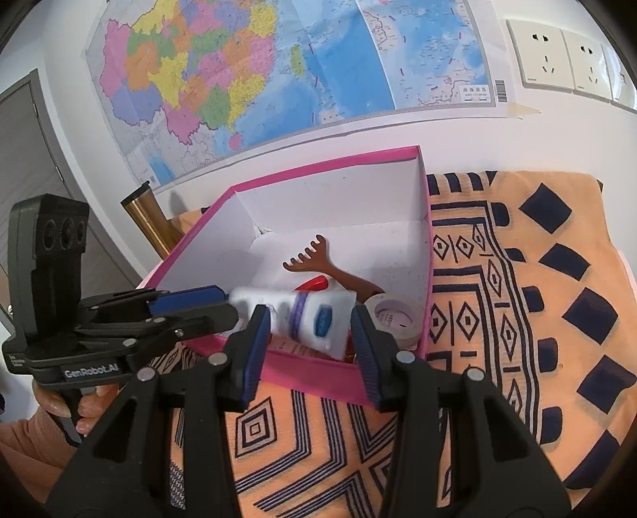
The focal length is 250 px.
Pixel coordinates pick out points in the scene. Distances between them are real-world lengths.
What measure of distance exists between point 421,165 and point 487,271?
13.5cm

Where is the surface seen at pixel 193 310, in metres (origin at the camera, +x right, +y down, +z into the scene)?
(-0.068, 0.036, 0.131)

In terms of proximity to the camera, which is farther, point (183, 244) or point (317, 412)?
point (183, 244)

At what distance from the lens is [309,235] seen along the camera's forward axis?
0.38 metres

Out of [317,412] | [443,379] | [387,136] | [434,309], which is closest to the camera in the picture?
[443,379]

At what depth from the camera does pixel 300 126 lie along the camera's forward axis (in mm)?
330

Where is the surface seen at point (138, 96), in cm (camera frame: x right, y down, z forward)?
(-41.1, -37.1, 39.5)

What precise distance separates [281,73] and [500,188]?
12.88 inches

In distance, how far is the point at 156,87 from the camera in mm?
362

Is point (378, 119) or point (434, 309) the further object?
point (378, 119)

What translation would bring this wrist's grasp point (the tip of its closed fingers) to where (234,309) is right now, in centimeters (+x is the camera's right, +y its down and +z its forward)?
(-4.7, 0.0, 1.5)

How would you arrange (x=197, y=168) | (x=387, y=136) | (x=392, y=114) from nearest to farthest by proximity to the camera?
(x=392, y=114)
(x=387, y=136)
(x=197, y=168)

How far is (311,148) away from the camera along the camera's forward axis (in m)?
0.35

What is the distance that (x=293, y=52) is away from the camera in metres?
0.25

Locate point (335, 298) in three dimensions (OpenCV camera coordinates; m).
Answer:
(0.014, 0.026, 0.128)

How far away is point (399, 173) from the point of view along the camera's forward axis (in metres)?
0.27

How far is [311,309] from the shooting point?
0.13 m

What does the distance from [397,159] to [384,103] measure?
0.265 feet

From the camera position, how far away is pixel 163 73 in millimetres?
334

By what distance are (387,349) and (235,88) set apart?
40.7 centimetres

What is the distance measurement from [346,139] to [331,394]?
30.9cm

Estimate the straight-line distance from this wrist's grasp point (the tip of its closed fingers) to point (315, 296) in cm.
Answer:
1.2

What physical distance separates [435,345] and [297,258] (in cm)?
21.8

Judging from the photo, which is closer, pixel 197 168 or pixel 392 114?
pixel 392 114

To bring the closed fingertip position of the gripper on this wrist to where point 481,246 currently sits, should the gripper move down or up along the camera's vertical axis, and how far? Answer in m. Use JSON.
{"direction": "up", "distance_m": 0.041}

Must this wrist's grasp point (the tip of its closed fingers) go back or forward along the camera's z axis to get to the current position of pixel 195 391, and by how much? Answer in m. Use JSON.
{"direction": "back", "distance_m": 0.069}

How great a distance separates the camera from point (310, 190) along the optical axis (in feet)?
1.09
